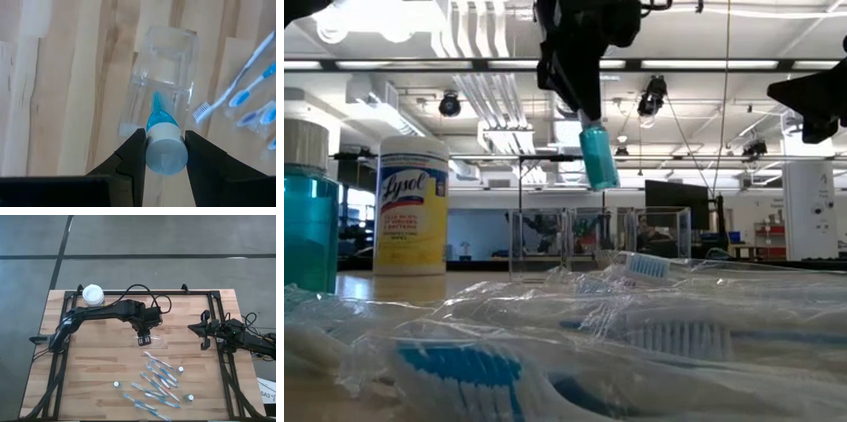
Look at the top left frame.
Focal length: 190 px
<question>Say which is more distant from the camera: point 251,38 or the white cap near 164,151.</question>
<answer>Point 251,38.</answer>
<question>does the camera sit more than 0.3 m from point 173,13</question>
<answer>No.</answer>
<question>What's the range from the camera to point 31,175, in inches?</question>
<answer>10.3 in.</answer>
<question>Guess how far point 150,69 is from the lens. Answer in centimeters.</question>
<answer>24.7 cm.</answer>
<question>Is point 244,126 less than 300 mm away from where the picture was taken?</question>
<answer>Yes.</answer>
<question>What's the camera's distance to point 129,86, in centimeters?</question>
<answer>25.0 cm.</answer>
